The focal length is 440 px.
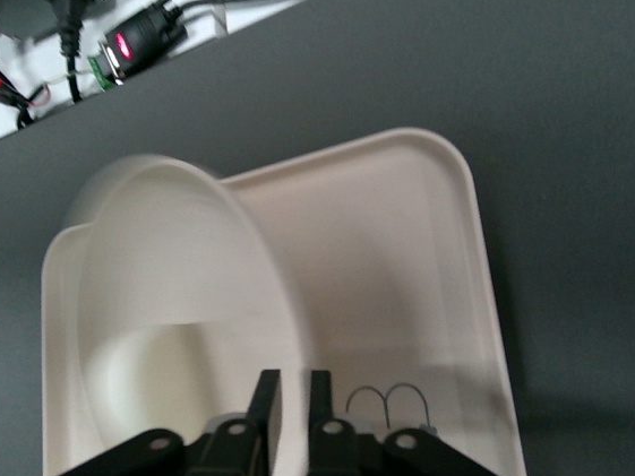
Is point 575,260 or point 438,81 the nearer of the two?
point 575,260

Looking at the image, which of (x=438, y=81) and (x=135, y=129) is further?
(x=135, y=129)

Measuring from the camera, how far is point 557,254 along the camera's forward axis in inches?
7.74

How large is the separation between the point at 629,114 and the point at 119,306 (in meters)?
0.28

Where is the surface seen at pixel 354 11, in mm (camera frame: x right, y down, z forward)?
(22, -132, 257)

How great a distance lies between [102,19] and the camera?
36.6 cm

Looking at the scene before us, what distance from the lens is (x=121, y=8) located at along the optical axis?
0.36 meters

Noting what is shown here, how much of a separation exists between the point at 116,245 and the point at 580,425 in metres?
0.26

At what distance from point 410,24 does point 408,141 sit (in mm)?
69

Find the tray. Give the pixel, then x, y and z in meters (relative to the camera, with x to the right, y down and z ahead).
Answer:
(401, 258), at (0.043, 0.011, 0.224)

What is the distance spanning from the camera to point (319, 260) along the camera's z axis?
24.1cm

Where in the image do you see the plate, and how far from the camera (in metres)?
(173,280), 0.242 metres

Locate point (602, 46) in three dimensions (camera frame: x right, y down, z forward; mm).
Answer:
(130, -87, 202)

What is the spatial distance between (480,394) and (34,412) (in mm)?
320

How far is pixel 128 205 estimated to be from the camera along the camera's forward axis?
236 mm

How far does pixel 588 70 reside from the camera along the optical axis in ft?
0.67

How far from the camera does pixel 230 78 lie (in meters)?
0.29

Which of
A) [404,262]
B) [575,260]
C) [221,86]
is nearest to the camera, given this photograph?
[575,260]

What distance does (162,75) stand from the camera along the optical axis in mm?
314
